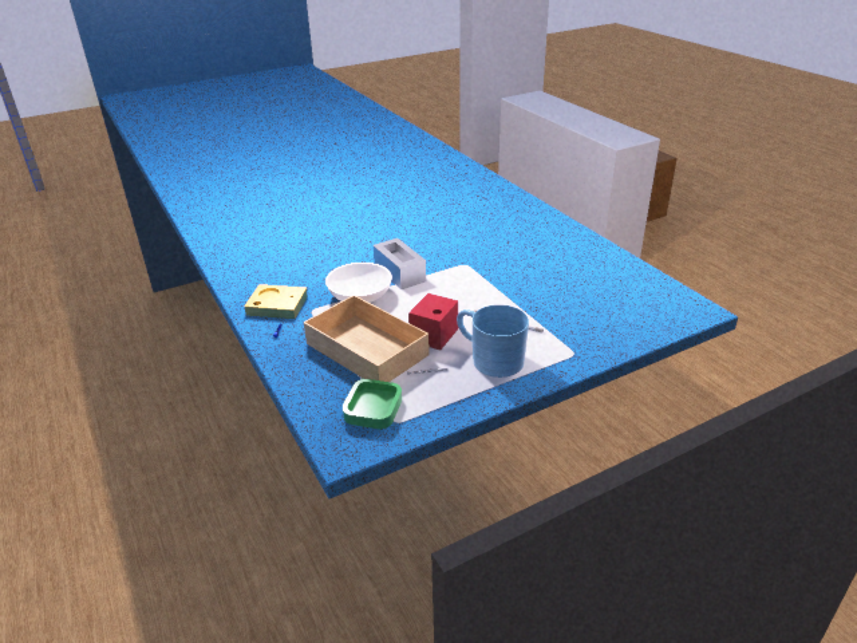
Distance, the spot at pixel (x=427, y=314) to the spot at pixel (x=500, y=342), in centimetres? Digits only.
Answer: 14.1
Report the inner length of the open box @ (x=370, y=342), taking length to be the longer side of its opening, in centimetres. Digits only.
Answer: 16.7
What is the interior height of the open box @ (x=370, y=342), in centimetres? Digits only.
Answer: 4.0
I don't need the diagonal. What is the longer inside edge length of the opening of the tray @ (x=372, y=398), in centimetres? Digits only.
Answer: 6.7
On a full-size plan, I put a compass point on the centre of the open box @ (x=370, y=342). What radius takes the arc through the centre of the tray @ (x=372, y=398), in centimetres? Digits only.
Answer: 14.3
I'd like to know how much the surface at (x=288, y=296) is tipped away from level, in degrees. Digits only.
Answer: 0
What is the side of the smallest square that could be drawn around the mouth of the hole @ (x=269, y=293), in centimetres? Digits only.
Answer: 3.6
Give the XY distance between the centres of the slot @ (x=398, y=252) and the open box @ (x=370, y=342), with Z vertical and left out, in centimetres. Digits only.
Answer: 24.2
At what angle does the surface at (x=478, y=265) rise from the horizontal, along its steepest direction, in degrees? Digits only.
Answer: 1
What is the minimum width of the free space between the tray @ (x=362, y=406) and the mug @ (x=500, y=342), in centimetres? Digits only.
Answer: 12.8
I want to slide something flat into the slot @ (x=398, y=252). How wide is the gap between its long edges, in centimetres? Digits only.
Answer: 2.7
